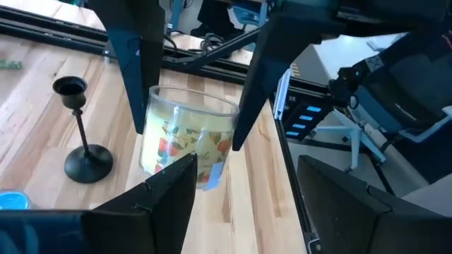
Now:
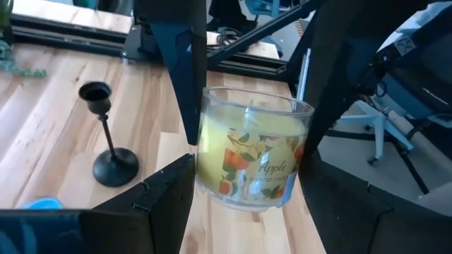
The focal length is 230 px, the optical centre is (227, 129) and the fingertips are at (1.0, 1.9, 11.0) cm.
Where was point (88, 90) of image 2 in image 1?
[63, 84]
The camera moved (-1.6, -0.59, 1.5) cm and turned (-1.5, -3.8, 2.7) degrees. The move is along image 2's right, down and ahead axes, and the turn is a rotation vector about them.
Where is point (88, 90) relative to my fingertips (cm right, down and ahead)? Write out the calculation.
In image 1: (63, 84)
Lens distortion: small
With the camera's turn undone = (63, 84) rotated by (1.5, 3.8, -2.7) degrees = (82, 87)
Parallax in x = 82 - 88 = -6 px, too small to triangulate
Estimated depth ≈ 25.0 cm
Right of the camera = (x - centre x) * depth / focal length = (88 - 227) * 25.0 / 230 = -15.1 cm
Down from the camera = (y - centre y) * depth / focal length = (90 - 129) * 25.0 / 230 = -4.2 cm
Offset = (right, down, depth) - fingertips = (-15.1, -4.2, 25.0) - (1.0, 1.9, 11.0) = (-16.1, -6.1, 14.0) cm
Between the fingers? no
